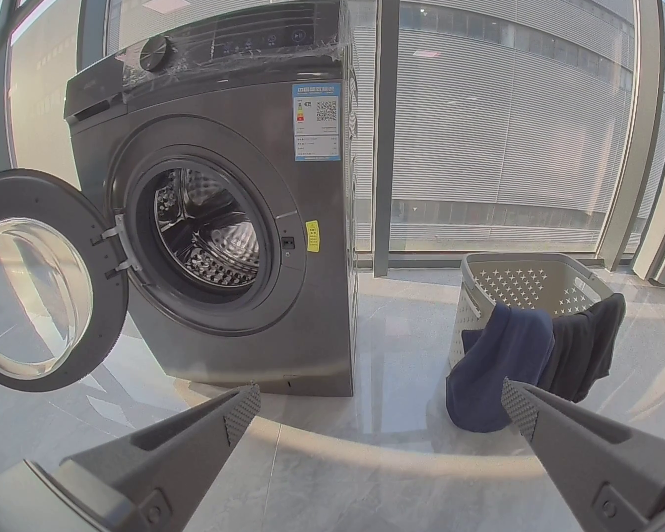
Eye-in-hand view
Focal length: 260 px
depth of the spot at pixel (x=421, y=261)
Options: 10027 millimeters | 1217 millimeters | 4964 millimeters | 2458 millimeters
1217 millimeters
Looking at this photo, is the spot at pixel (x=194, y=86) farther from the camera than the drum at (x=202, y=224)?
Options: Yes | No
No
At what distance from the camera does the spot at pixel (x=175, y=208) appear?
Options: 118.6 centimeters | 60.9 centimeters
60.9 centimeters
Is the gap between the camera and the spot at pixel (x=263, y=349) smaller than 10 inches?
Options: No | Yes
No
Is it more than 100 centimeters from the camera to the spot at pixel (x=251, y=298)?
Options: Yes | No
No
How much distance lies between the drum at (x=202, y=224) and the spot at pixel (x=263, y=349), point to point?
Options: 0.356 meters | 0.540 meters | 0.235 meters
0.356 meters
